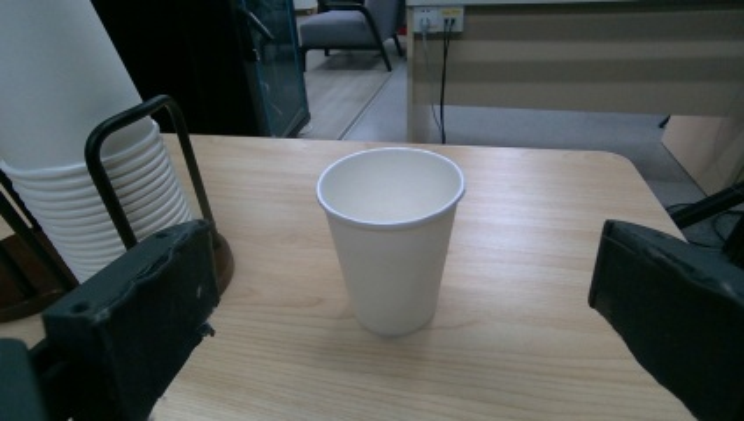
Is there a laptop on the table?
No, there is no laptop on the table.
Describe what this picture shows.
A white paper cup stands on a light wooden table between two dark gripper fingers, with a stack of similar cups in a holder on the left and a chair in the background.
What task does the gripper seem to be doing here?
Picking up a paper cup
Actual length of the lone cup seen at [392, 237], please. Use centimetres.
10.6
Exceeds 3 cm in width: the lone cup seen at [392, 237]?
Yes
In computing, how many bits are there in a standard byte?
A standard byte has eight bits.
